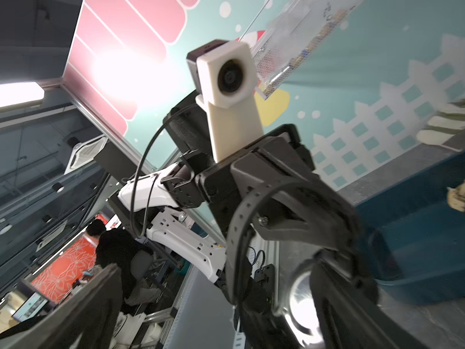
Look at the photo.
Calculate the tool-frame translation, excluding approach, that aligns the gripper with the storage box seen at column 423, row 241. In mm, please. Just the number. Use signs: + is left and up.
[-341, -156]
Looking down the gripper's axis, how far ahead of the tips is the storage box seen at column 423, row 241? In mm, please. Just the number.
177
